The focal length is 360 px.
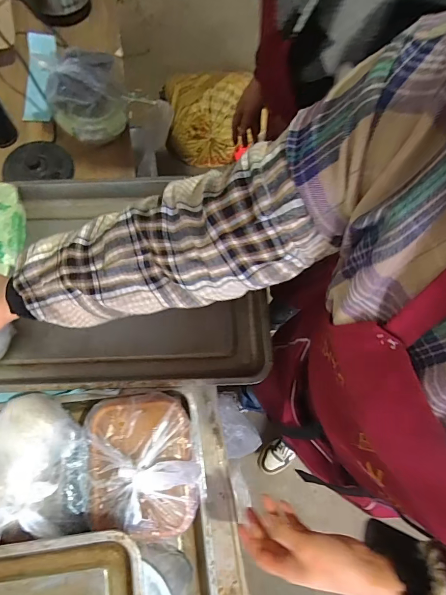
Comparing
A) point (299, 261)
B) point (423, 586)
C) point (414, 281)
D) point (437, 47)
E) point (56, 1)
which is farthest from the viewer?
point (56, 1)

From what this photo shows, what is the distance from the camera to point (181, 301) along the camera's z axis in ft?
1.091

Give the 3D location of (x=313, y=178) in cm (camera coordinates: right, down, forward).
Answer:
(5.5, -7.1, 23.9)

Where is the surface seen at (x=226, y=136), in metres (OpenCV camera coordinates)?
(0.000, -0.667, 1.620)

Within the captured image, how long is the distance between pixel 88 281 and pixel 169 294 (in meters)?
0.079

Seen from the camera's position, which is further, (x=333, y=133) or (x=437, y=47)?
(x=333, y=133)

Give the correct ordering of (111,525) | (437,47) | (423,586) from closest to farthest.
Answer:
(437,47) → (423,586) → (111,525)

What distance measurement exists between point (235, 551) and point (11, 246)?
0.602m

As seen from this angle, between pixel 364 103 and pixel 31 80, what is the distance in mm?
849

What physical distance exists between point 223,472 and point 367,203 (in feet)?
1.549

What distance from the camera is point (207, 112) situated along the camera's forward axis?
161.6 centimetres

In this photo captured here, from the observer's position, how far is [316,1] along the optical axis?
35.0 cm

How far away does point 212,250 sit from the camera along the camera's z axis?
0.913ft

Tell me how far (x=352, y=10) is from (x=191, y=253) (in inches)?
10.00

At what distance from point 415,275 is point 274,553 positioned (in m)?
0.334

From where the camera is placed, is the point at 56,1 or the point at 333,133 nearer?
the point at 333,133

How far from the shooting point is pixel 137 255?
317mm

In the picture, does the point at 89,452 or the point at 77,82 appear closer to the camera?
the point at 89,452

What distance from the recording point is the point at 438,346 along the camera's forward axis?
8.95 inches

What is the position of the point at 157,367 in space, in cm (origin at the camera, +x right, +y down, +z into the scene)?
(-11.4, 12.3, 59.1)

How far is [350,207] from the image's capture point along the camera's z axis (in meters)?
0.230

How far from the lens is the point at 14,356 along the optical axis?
588mm

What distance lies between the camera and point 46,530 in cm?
39.8
